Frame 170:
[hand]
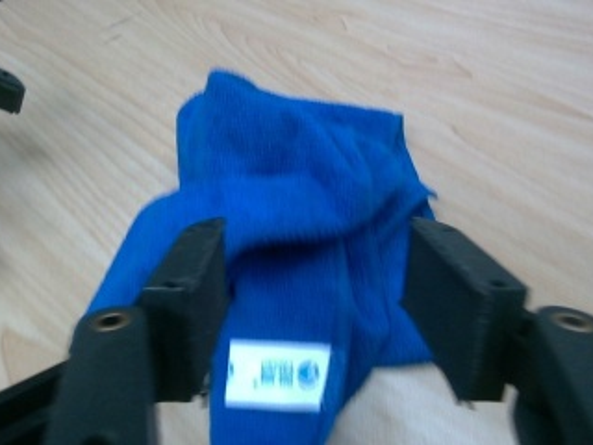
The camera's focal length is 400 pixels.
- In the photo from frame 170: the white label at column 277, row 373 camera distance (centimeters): 13.3
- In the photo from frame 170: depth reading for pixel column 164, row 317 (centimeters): 7.0
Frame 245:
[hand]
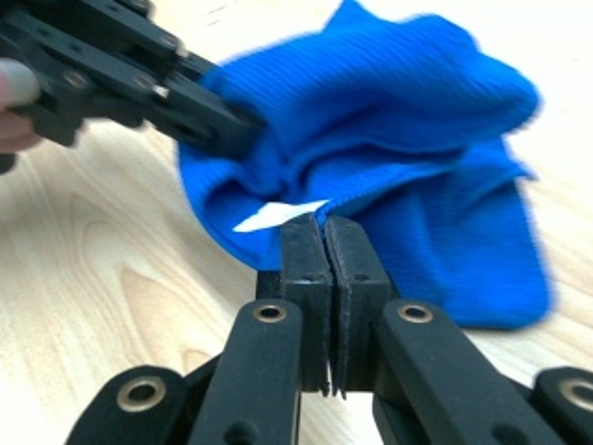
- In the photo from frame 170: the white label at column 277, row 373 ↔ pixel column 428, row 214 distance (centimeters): 10.4
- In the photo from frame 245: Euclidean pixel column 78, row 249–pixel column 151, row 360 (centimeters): 8.0
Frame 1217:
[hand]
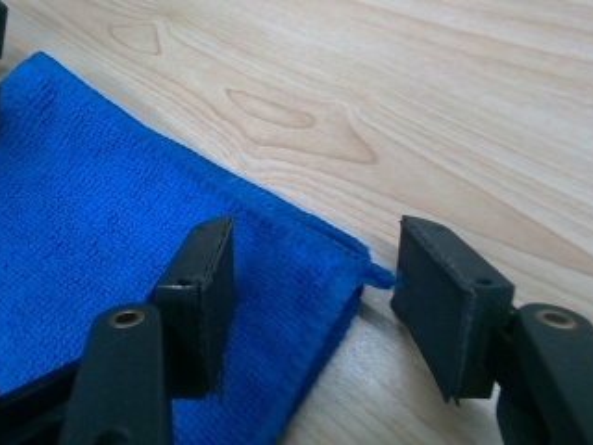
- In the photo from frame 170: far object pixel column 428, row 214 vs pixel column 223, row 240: pixel column 428, row 214
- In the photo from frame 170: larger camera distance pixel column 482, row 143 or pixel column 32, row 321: pixel column 482, row 143
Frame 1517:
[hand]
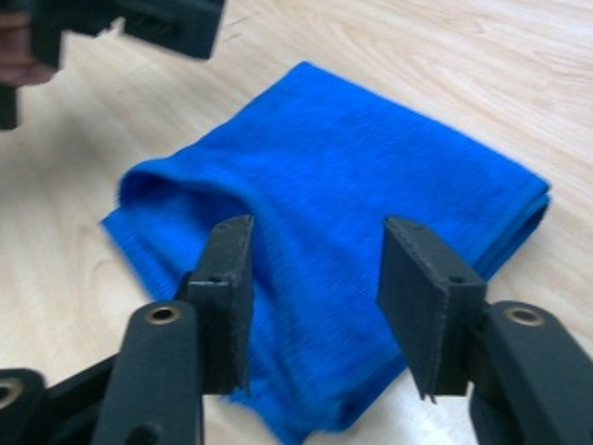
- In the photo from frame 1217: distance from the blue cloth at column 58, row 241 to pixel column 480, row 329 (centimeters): 9.8
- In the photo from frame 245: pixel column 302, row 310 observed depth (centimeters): 7.6
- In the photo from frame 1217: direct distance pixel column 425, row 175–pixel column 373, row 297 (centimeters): 4.3
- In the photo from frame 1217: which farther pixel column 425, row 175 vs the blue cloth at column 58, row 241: pixel column 425, row 175
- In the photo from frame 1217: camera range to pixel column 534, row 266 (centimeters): 11.1
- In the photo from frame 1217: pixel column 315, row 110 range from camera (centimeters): 14.1
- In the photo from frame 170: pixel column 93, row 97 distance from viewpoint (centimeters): 27.5
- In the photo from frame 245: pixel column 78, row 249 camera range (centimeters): 20.3
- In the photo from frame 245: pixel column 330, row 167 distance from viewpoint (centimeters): 15.3
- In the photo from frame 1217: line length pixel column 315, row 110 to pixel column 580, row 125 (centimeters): 8.4
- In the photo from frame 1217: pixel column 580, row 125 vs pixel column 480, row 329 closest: pixel column 480, row 329
